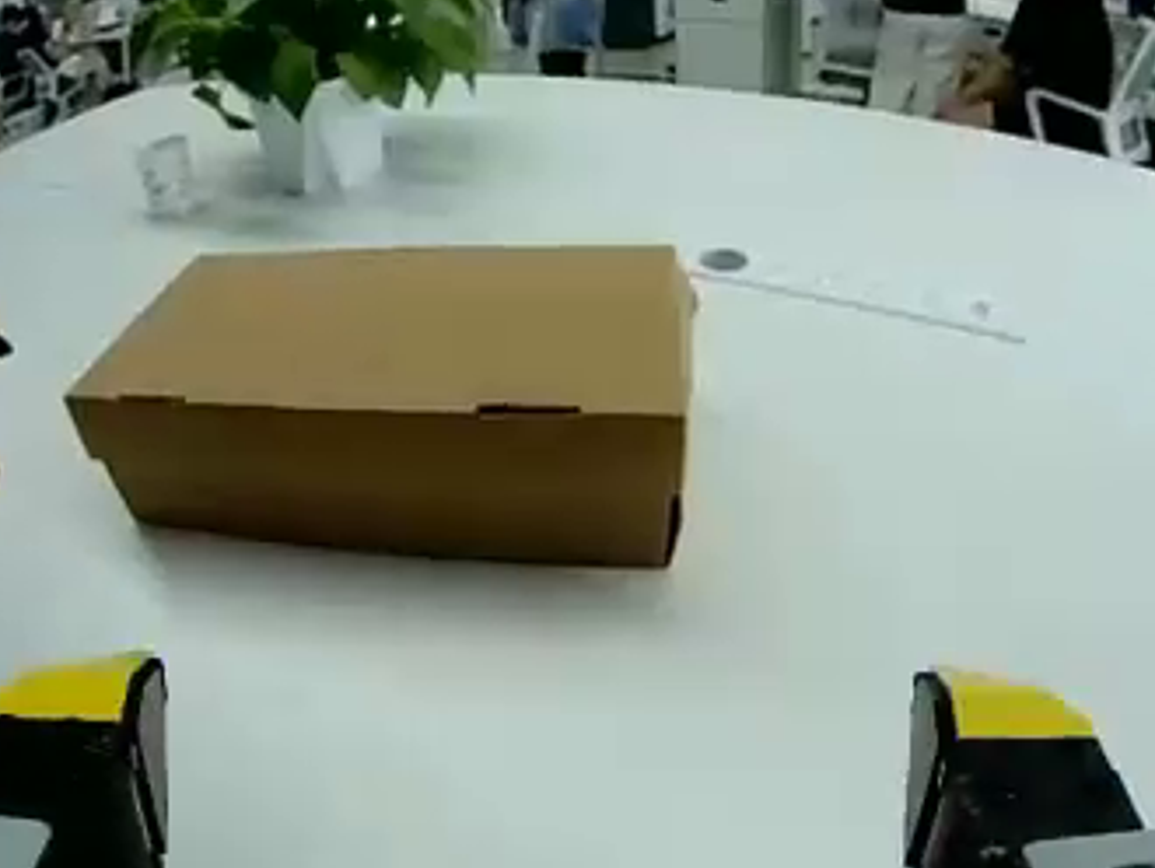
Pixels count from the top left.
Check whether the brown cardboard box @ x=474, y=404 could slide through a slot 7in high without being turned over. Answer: Yes.
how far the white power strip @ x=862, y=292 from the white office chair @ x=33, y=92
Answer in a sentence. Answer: My estimate is 227.7in.
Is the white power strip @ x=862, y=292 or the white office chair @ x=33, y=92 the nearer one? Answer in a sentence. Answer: The white power strip is nearer.
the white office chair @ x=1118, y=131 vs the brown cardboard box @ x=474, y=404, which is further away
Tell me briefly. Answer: Farther: the white office chair
